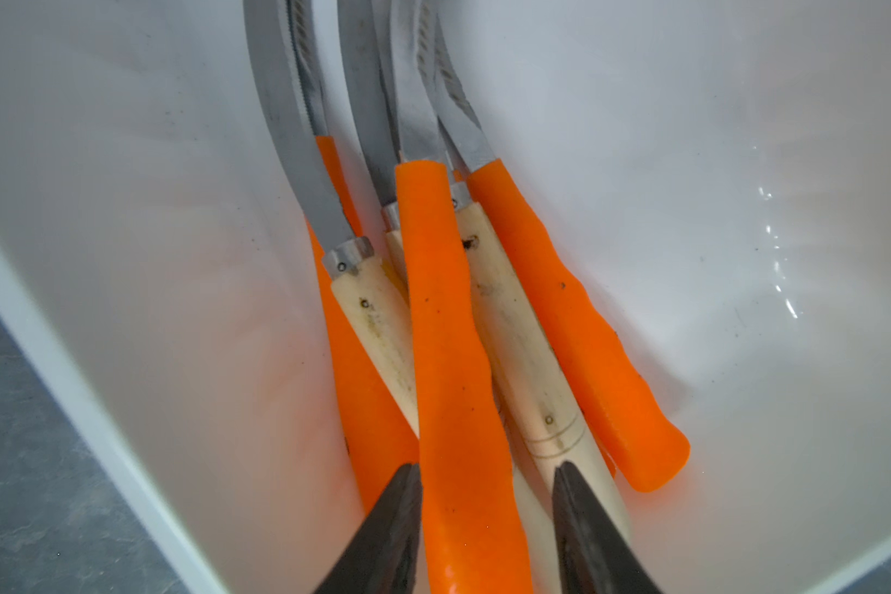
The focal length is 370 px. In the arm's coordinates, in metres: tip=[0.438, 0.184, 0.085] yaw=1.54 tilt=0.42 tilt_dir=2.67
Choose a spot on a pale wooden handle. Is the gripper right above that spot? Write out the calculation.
Pale wooden handle: at (527, 374)
Where the gripper would land: (489, 484)
Offset right in the image ≈ 0.017 m
Offset up in the image ≈ 0.017 m
Image right, in the arm's axes = (cos(yaw), sin(yaw)) = (cos(1.54), sin(1.54)) = (0.031, 1.000)
Image up, in the arm's axes = (-sin(yaw), cos(yaw)) = (-1.000, 0.031)
Move = offset right · image right + offset up · image up = 0.017 · (0.031, 1.000) + 0.017 · (-1.000, 0.031) = (-0.016, 0.018) m
New position = tip + move = (0.438, 0.184) + (-0.016, 0.018) = (0.422, 0.202) m
Length of the move = √((-0.016)² + 0.018²) = 0.024 m
Lined up (within 0.02 m)? 0.024 ≥ 0.02, so no
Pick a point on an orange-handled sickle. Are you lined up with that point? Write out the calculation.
Orange-handled sickle: at (647, 446)
Where the gripper would land: (489, 484)
Offset right in the image ≈ 0.076 m
Offset up in the image ≈ -0.022 m (measured parallel to the ground, though from here the point appears above the landing spot)
Image right, in the arm's axes = (cos(yaw), sin(yaw)) = (cos(1.54), sin(1.54)) = (0.031, 1.000)
Image up, in the arm's axes = (-sin(yaw), cos(yaw)) = (-1.000, 0.031)
Move = offset right · image right + offset up · image up = 0.076 · (0.031, 1.000) + (-0.022) · (-1.000, 0.031) = (0.024, 0.075) m
New position = tip + move = (0.438, 0.184) + (0.024, 0.075) = (0.462, 0.259) m
Length of the move = √(0.024² + 0.075²) = 0.079 m
Lined up (within 0.02 m)? 0.079 ≥ 0.02, so no
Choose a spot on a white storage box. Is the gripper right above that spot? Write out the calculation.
White storage box: at (749, 121)
Where the gripper would land: (489, 484)
Offset right in the image ≈ 0.126 m
Offset up in the image ≈ 0.108 m
Image right, in the arm's axes = (cos(yaw), sin(yaw)) = (cos(1.54), sin(1.54)) = (0.031, 1.000)
Image up, in the arm's axes = (-sin(yaw), cos(yaw)) = (-1.000, 0.031)
Move = offset right · image right + offset up · image up = 0.126 · (0.031, 1.000) + 0.108 · (-1.000, 0.031) = (-0.104, 0.129) m
New position = tip + move = (0.438, 0.184) + (-0.104, 0.129) = (0.334, 0.313) m
Length of the move = √((-0.104)² + 0.129²) = 0.166 m
Lined up (within 0.02 m)? 0.166 ≥ 0.02, so no
